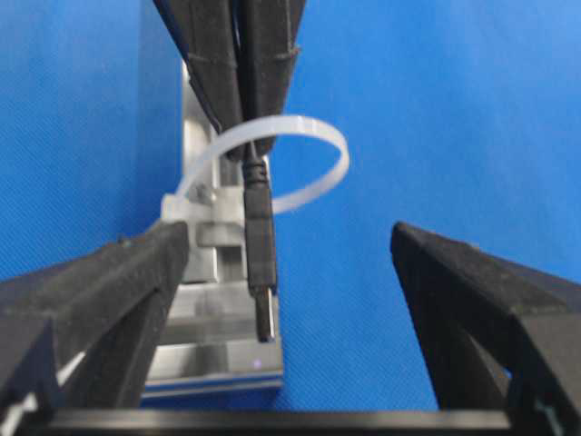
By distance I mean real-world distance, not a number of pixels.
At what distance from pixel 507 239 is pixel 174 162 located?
128 millimetres

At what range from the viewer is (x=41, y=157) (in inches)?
8.80

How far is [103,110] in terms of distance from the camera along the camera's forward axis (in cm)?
23.4

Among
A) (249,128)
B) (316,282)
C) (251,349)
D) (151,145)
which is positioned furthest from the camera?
(151,145)

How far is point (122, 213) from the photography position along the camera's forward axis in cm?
21.4

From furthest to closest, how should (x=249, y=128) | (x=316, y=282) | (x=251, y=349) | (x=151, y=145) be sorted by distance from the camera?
1. (x=151, y=145)
2. (x=316, y=282)
3. (x=251, y=349)
4. (x=249, y=128)

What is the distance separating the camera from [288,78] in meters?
0.148

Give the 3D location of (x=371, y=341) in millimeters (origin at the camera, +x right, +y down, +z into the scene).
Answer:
(31, 43, 194)

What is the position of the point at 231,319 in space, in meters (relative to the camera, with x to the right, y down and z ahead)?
(-0.015, 0.031, 0.170)

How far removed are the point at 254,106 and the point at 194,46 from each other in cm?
2.2

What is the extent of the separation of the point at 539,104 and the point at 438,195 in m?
0.064

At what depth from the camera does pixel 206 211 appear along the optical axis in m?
0.176

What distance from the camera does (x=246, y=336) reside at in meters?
0.169

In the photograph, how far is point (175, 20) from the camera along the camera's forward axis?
0.136m

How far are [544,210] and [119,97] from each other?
0.173 m

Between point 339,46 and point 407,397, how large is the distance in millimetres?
146

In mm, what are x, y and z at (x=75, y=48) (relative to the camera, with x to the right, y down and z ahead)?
(-88, -71, 247)

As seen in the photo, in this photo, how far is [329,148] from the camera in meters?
0.227

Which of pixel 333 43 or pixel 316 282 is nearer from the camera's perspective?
pixel 316 282

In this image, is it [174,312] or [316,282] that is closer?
[174,312]

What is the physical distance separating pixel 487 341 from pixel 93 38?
0.714 feet

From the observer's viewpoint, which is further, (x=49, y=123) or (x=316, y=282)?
(x=49, y=123)

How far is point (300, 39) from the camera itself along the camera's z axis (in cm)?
25.0
